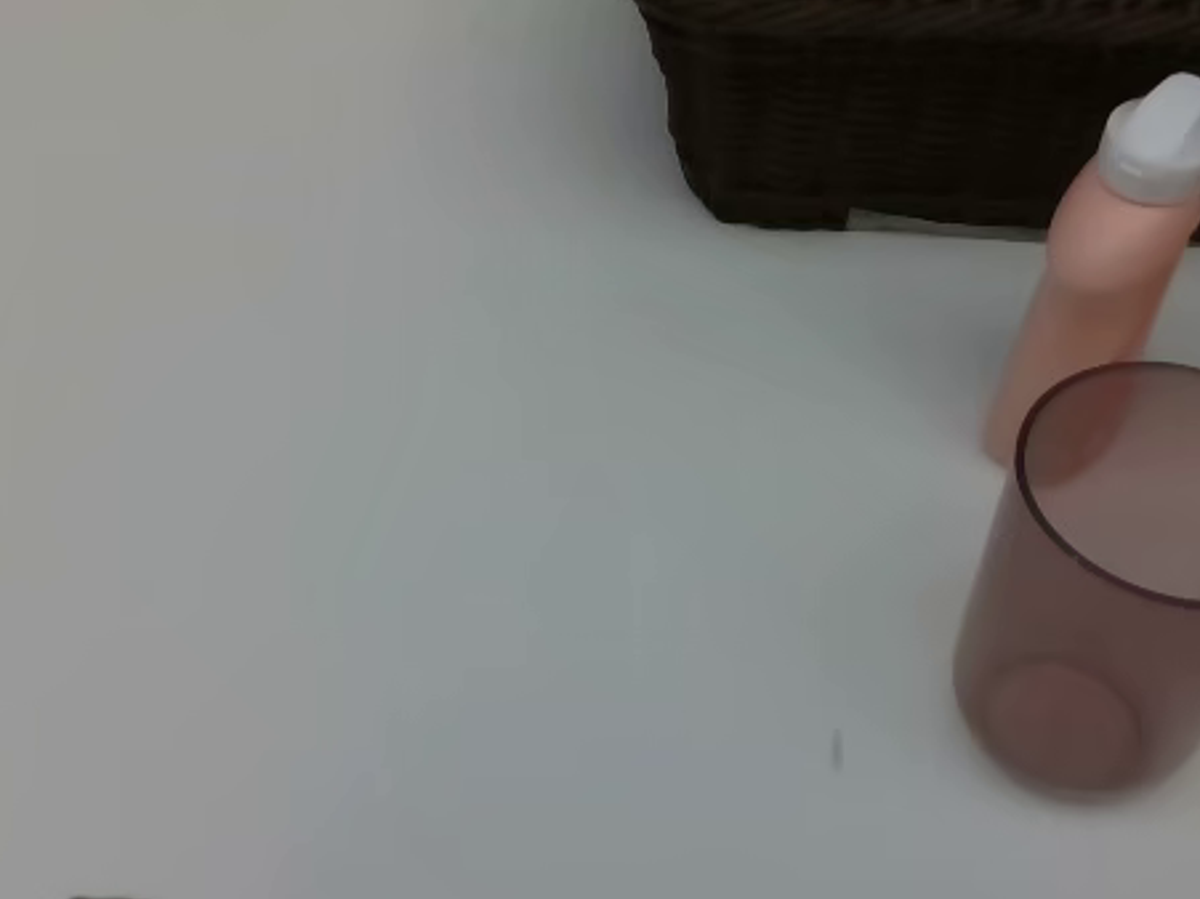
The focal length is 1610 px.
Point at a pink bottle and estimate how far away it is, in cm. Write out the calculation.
Position in the image: (1124, 224)
Edges: (1046, 247), (1160, 298)
Size in pixels = sqrt((1160 - 1046)^2 + (298 - 247)^2) = 125 px
Actual size ≈ 3.3 cm
Distance = focal length * actual size / size in pixels = 1610 * 3.3 / 125 = 42.5 cm
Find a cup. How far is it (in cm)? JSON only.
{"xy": [1166, 525], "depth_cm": 37.9}
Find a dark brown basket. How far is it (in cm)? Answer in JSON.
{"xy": [887, 57], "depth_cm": 45.6}
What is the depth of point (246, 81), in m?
0.555
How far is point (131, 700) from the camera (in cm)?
41.4
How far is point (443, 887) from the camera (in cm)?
38.9
